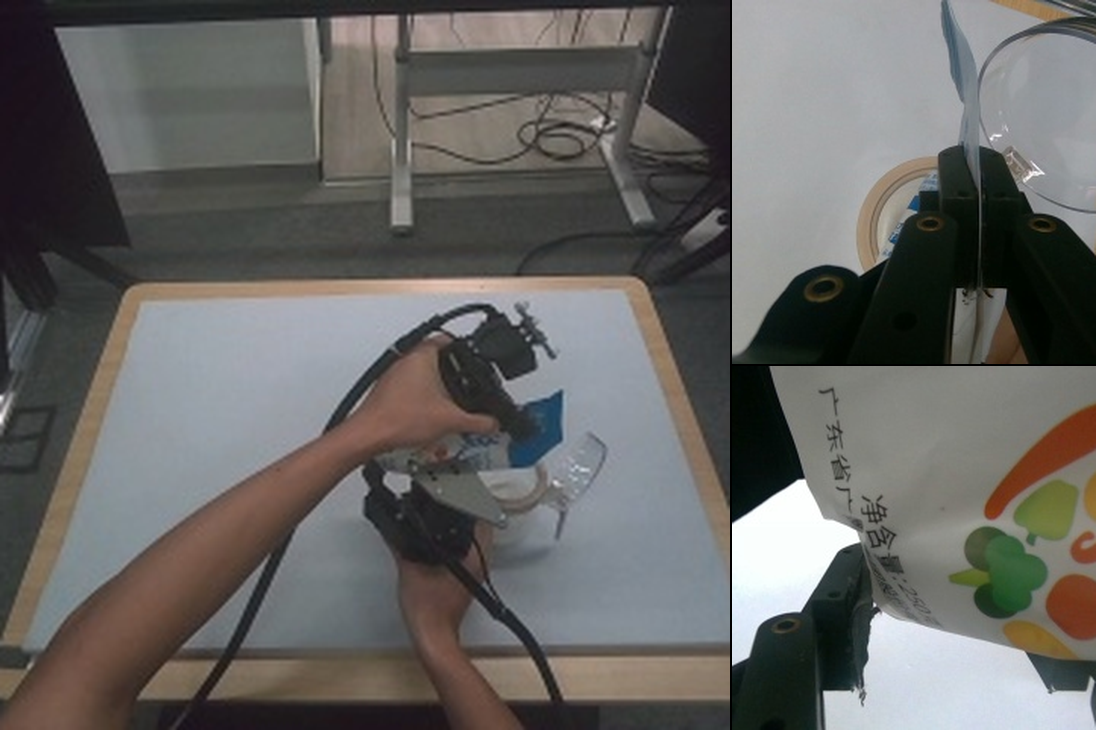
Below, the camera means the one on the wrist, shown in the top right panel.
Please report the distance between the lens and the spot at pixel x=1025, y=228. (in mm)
74 mm.
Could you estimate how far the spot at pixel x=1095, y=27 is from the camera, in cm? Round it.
10 cm.
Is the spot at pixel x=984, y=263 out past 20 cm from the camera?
No.
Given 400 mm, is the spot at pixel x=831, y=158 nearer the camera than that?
Yes.
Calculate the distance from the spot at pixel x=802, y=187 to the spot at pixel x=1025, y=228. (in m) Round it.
0.21 m.
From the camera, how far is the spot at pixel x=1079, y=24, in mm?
99 mm.
